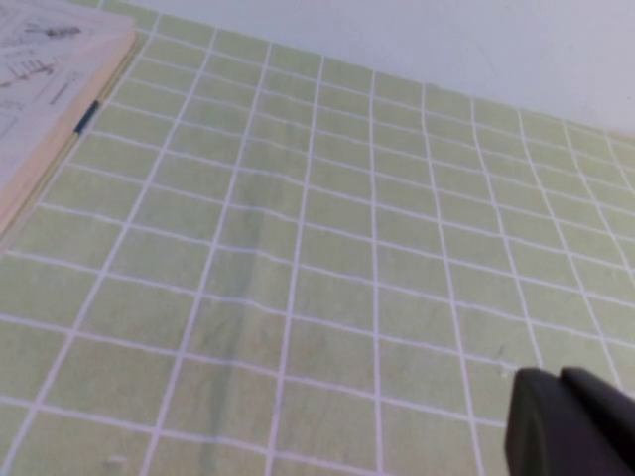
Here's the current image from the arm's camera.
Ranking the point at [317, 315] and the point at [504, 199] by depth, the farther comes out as the point at [504, 199].
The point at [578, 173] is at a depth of 20.8 in.
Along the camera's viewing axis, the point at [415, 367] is 12.3 in out.
